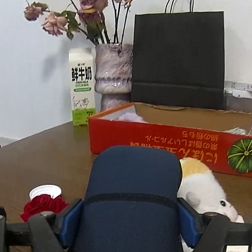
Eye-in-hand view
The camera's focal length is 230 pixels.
Operator: Which has more distance from the camera: the navy blue case at (132,198) or the red cardboard box at (179,139)?
Robot: The red cardboard box
Operator: Camera distance of pixel (72,197) (centimetres)?
Robot: About 29cm
Operator: I want to know how far pixel (30,174) is from the camera. [centimetres]
Robot: About 35cm
Operator: What's the z-distance of pixel (99,148) from the camera (centimetres)?
Robot: About 44cm
Operator: Camera-to-pixel (67,165) range (centimetres)?
Robot: About 39cm
